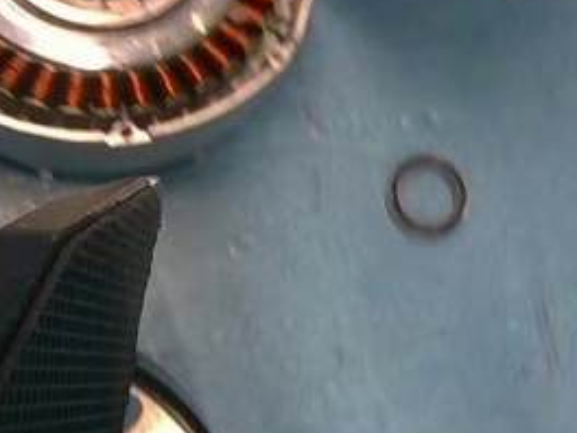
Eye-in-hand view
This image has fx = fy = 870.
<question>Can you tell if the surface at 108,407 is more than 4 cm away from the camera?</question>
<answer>yes</answer>
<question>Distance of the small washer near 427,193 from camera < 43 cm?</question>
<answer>yes</answer>
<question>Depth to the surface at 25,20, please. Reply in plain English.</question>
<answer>The surface at 25,20 sits about 17.0 cm away.</answer>
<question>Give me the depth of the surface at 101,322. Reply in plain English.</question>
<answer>8.7 cm.</answer>
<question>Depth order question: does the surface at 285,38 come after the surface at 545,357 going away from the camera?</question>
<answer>no</answer>
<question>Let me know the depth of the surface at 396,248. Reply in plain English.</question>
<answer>It's 21.2 cm away.</answer>
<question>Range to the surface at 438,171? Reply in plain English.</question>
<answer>Maybe 21.7 cm.</answer>
